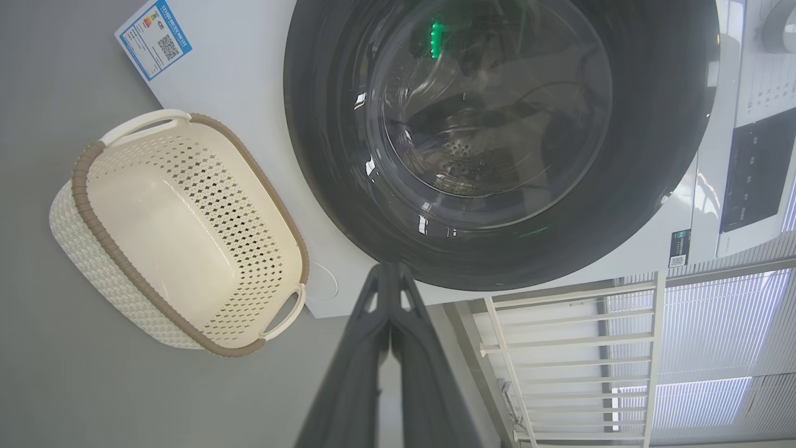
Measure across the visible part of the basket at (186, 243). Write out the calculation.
Actual size ≈ 28.3 cm
Endpoints: (107, 134), (260, 345)
Size in pixels = √((260 − 107)² + (345 − 134)²) = 261 px
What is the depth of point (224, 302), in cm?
47.6
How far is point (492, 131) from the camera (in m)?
0.392
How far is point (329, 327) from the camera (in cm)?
72.2
